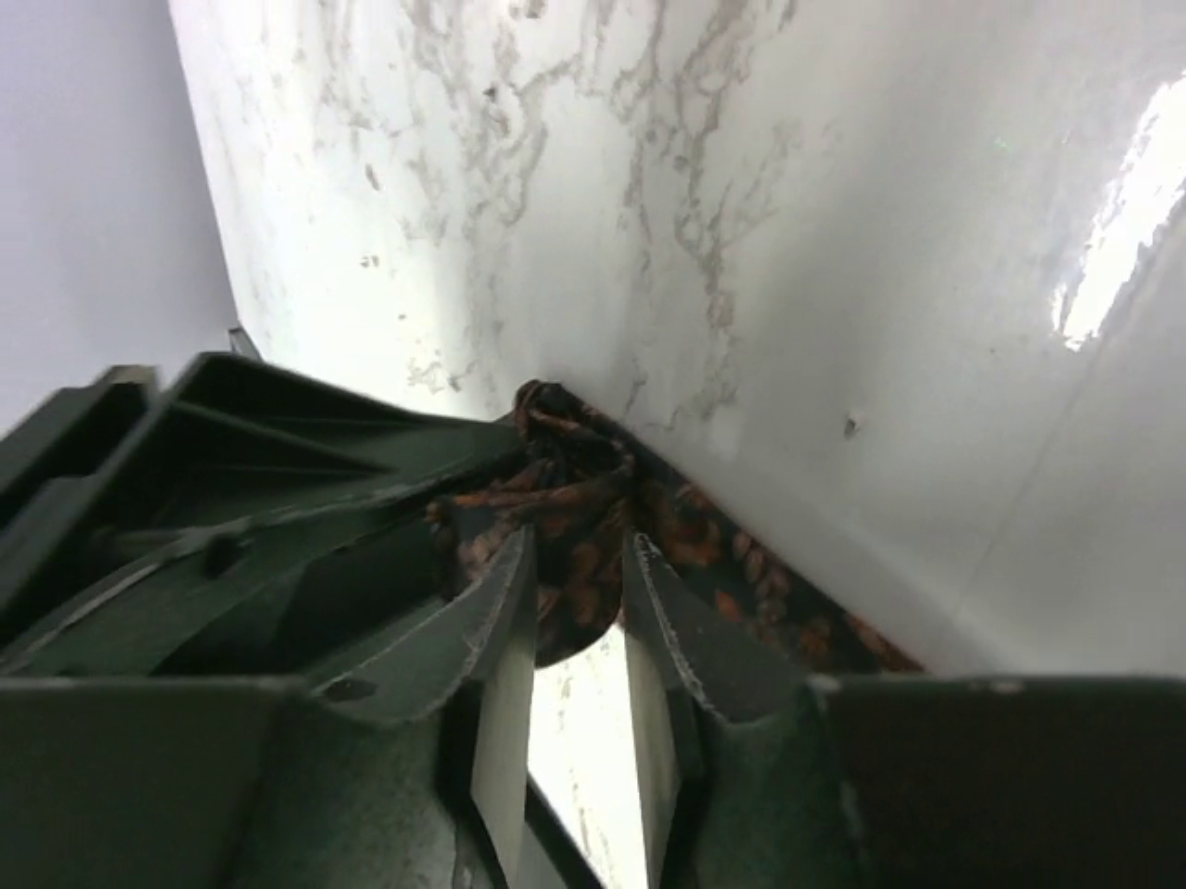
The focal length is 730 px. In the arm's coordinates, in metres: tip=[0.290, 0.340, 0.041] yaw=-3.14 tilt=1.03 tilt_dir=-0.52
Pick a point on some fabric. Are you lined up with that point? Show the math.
Fabric: at (590, 482)
Where the gripper would land if lowered straight down: (664, 515)
Gap right in the picture ≈ -0.011 m
Gap up in the picture ≈ 0.007 m
Picture right, in the arm's axes = (cos(yaw), sin(yaw)) = (cos(-3.14), sin(-3.14)) = (-1.000, -0.002)
Picture up, in the arm's axes = (-sin(yaw), cos(yaw)) = (0.002, -1.000)
Move = gap right × picture right + gap up × picture up = -0.011 × (-1.000, -0.002) + 0.007 × (0.002, -1.000) = (0.011, -0.007) m
Target = tip + move = (0.290, 0.340) + (0.011, -0.007) = (0.301, 0.333) m
Length of the move = √(0.011² + (-0.007)²) = 0.013 m
Lined up (within 0.02 m)? 0.013 < 0.02, so yes
